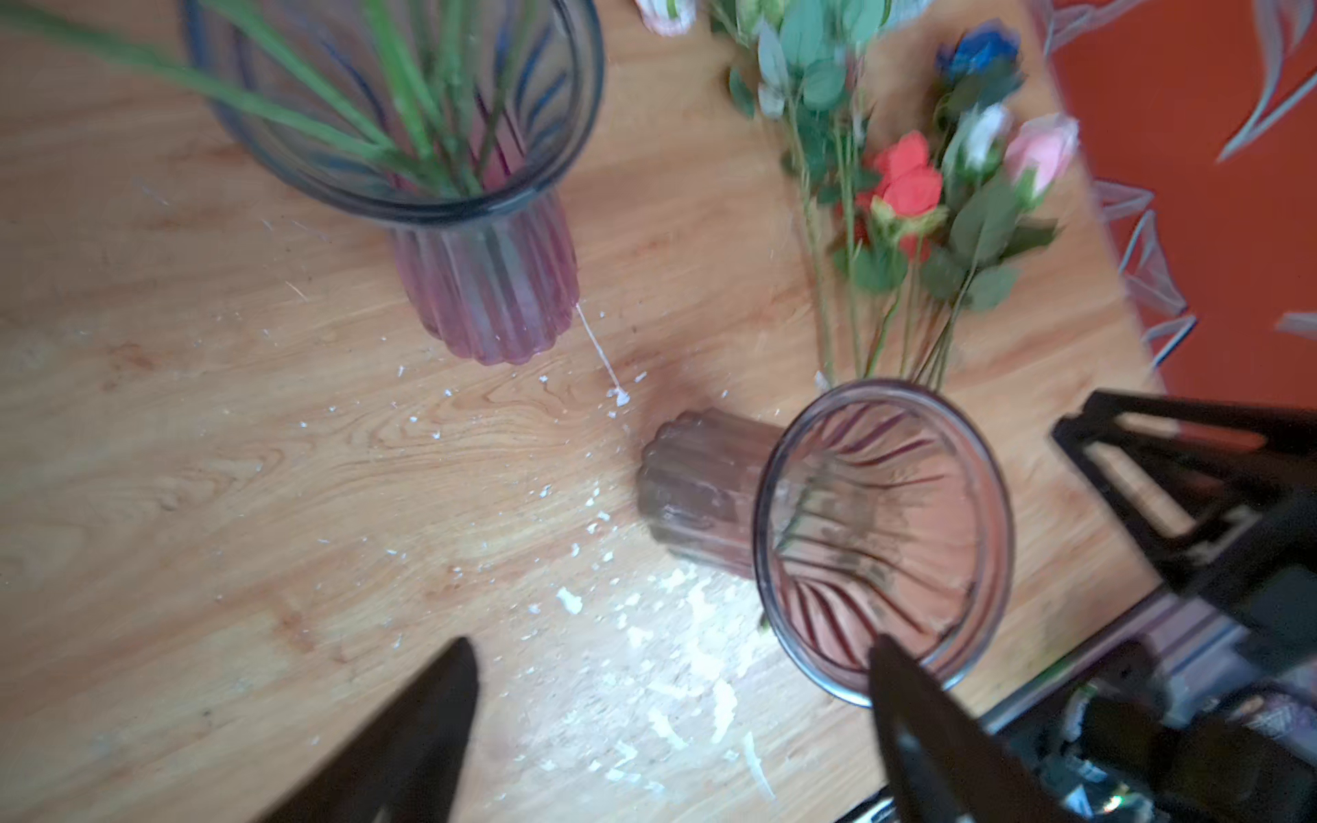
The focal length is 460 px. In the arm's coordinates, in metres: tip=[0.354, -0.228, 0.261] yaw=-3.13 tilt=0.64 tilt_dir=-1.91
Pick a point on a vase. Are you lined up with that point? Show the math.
Vase: at (903, 578)
Spot straight below the gripper: (578, 518)
Offset right in the picture ~ 0.110 m
Offset up in the picture ~ -0.004 m
Picture right, in the arm's axes = (cos(yaw), sin(yaw)) = (cos(-3.13), sin(-3.13)) = (-1.000, -0.012)
Picture up, in the arm's axes = (-sin(yaw), cos(yaw)) = (0.012, -1.000)
Move = offset right * picture right + offset up * picture up = 0.110 * (-1.000, -0.012) + (-0.004) * (0.012, -1.000) = (-0.110, 0.003) m
New position = tip + move = (0.354, -0.228) + (-0.110, 0.003) = (0.244, -0.225) m
Length of the move = sqrt((-0.110)**2 + 0.003**2) = 0.110 m
Lined up (within 0.02 m)? 0.110 >= 0.02, so no
